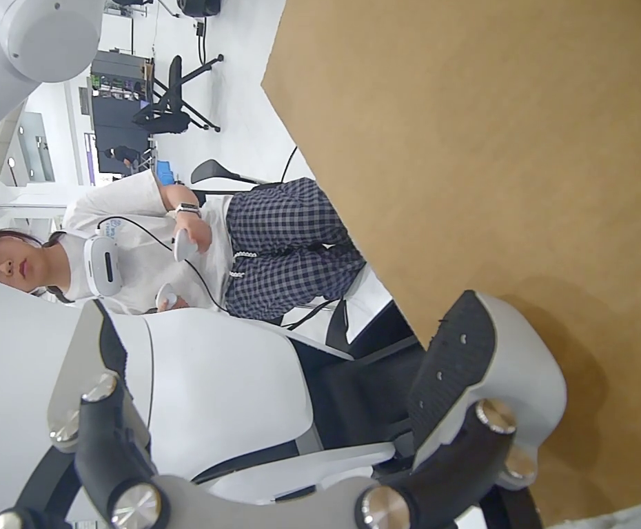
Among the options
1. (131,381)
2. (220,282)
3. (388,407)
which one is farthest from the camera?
(220,282)

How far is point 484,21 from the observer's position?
11.9cm

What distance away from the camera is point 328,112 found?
18.7 centimetres

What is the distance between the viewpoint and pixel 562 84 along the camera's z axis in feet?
0.333

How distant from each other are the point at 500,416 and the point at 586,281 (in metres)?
0.052

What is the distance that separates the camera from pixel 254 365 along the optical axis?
36.7 cm

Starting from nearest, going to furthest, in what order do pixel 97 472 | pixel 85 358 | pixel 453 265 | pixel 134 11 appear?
1. pixel 97 472
2. pixel 85 358
3. pixel 453 265
4. pixel 134 11

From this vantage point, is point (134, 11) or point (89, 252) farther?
point (134, 11)

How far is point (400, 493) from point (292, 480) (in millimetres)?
373

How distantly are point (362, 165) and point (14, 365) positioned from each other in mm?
305

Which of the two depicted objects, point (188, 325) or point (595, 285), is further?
point (188, 325)

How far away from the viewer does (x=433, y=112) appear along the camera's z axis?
0.136m

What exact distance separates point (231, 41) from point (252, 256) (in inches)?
93.87

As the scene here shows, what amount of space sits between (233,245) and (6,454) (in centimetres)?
76.1

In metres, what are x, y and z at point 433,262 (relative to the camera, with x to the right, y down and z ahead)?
(0.044, -0.001, 0.137)

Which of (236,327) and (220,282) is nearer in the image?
(236,327)

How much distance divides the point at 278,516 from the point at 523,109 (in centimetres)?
13.0

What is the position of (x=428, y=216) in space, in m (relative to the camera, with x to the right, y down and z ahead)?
(0.042, -0.019, 0.139)

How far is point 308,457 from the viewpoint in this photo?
0.390m

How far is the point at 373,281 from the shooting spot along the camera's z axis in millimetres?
857

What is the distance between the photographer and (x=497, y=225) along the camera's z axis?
0.386ft

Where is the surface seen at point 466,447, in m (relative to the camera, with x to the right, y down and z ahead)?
(0.030, 0.037, 0.068)

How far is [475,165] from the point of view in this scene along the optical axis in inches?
4.86
